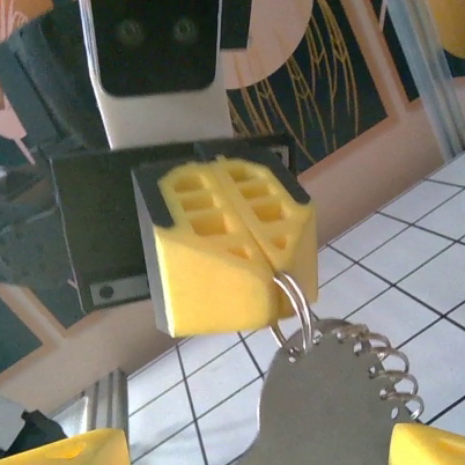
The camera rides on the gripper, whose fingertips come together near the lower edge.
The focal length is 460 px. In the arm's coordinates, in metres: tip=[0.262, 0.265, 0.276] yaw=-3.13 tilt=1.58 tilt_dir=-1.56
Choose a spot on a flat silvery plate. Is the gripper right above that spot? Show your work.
Flat silvery plate: at (318, 440)
Spot straight below the gripper: below the picture
Gap right in the picture ≈ 0.005 m
Gap up in the picture ≈ 0.024 m
Picture right, in the arm's axes = (cos(yaw), sin(yaw)) = (cos(-3.13), sin(-3.13)) = (-1.000, -0.012)
Picture up, in the arm's axes = (-sin(yaw), cos(yaw)) = (0.012, -1.000)
Move = gap right * picture right + gap up * picture up = 0.005 * (-1.000, -0.012) + 0.024 * (0.012, -1.000) = (-0.005, -0.024) m
Goal = tip + move = (0.262, 0.265) + (-0.005, -0.024) = (0.257, 0.241) m
Length of the move = sqrt((-0.005)^2 + (-0.024)^2) = 0.025 m
Lined up (within 0.02 m)? 0.025 >= 0.02, so no
